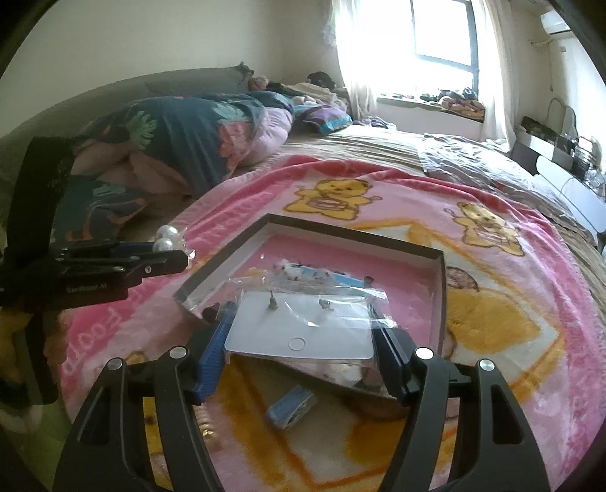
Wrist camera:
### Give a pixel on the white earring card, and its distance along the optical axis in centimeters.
303,329, 9.7 centimeters

